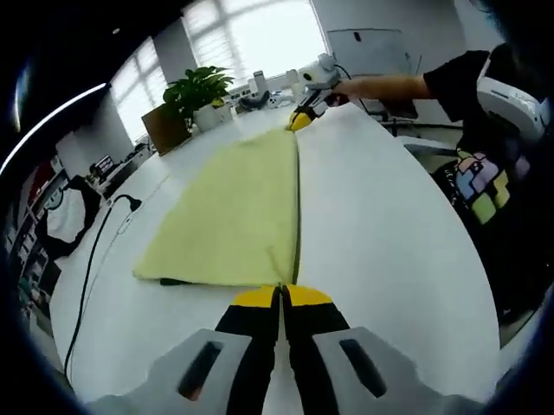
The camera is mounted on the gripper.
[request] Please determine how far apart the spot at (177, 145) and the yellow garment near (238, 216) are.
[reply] 85.8 cm
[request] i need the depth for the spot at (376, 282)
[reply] 11.5 cm
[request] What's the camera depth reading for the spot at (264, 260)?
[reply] 14.6 cm
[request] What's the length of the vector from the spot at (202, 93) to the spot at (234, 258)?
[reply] 88.8 cm
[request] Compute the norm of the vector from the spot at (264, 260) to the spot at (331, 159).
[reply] 18.6 cm
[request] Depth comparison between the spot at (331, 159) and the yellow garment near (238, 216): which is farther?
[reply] the spot at (331, 159)
